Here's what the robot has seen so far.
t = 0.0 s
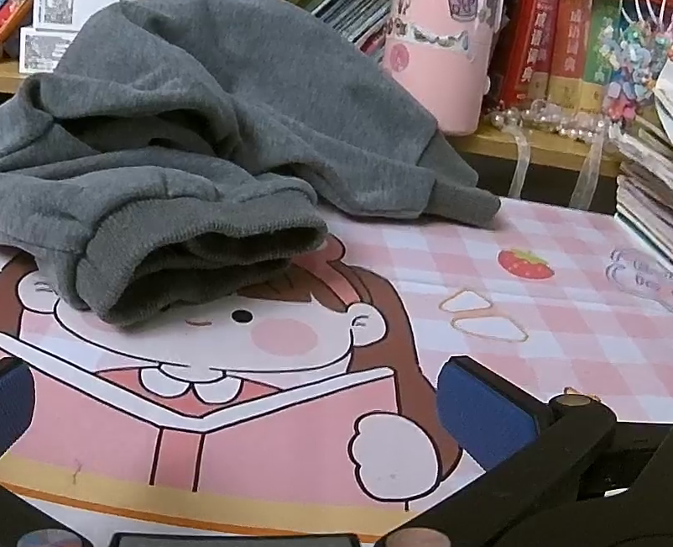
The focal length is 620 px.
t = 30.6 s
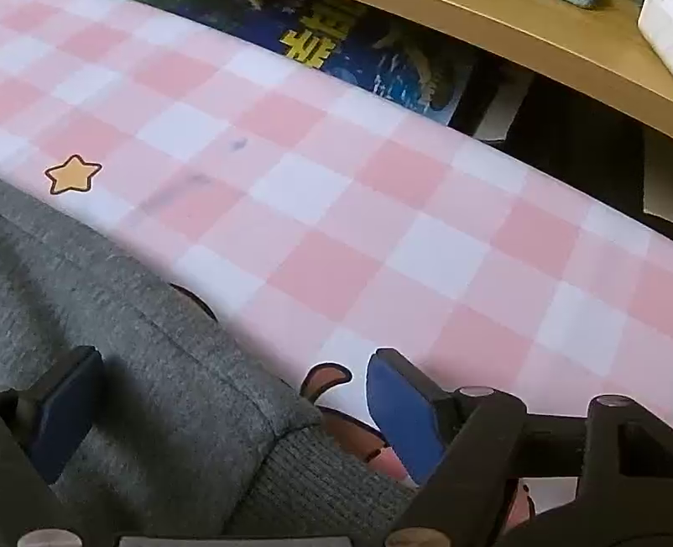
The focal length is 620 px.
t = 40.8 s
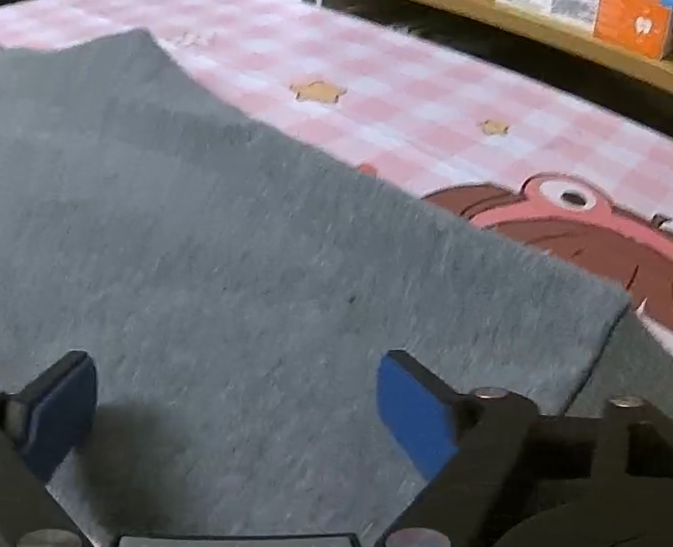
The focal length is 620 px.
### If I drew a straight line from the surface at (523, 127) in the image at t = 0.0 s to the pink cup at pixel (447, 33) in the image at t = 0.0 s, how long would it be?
5.5 inches

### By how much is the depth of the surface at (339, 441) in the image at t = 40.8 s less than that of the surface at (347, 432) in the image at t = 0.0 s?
3.4 inches

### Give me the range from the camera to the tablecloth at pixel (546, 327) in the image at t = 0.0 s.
12.3 inches

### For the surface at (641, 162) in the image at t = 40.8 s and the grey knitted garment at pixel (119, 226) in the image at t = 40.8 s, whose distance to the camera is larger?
the surface at (641, 162) in the image at t = 40.8 s

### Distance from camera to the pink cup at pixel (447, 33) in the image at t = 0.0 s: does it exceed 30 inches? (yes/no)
no

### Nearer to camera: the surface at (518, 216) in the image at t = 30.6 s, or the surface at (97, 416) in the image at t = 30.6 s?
the surface at (97, 416) in the image at t = 30.6 s

